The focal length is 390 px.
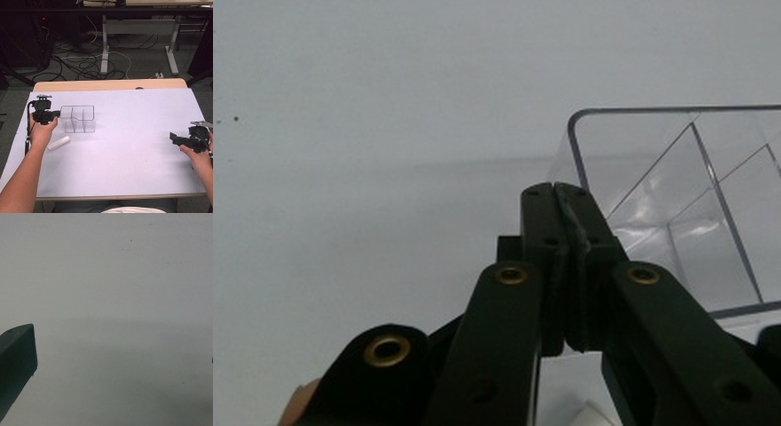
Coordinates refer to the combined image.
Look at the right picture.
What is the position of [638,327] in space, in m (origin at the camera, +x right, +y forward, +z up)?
(0.023, 0.062, -0.019)

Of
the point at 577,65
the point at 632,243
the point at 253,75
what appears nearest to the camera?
the point at 632,243

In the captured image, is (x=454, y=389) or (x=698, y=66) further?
(x=698, y=66)

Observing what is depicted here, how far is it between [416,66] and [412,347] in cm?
21.1

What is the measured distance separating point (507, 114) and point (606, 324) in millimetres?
173

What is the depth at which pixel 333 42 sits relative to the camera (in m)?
0.240

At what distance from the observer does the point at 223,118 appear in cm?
21.2

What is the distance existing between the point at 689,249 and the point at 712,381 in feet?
0.569

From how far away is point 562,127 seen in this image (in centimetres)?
22.9

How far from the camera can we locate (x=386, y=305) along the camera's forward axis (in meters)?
0.181

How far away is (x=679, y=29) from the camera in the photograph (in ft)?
0.898

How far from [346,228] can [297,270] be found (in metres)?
0.029

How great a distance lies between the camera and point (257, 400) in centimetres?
16.2

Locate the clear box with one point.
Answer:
(719, 205)

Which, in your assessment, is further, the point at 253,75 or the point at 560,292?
the point at 253,75

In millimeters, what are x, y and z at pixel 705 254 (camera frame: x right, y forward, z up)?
(115, 203, -23)

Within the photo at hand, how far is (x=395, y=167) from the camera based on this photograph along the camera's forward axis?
0.687 feet

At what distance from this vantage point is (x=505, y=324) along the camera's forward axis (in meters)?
0.062
